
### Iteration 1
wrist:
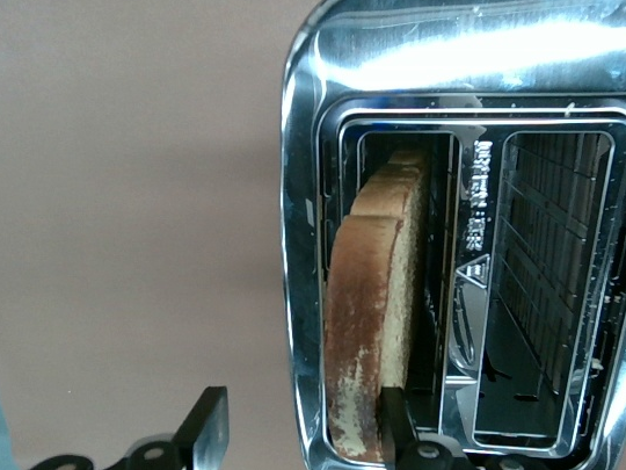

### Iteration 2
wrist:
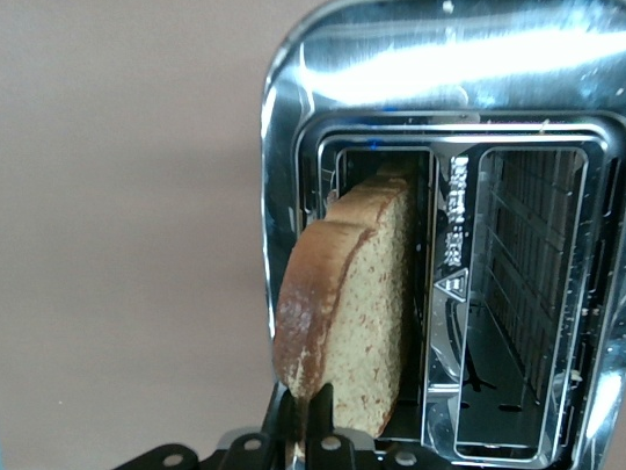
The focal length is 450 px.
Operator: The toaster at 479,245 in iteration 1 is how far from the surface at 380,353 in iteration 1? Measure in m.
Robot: 0.063 meters
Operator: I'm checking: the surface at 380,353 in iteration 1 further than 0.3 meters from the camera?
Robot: no
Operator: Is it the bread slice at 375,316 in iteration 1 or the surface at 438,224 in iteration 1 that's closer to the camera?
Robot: the bread slice at 375,316 in iteration 1
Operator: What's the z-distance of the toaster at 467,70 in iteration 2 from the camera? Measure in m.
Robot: 0.148 meters
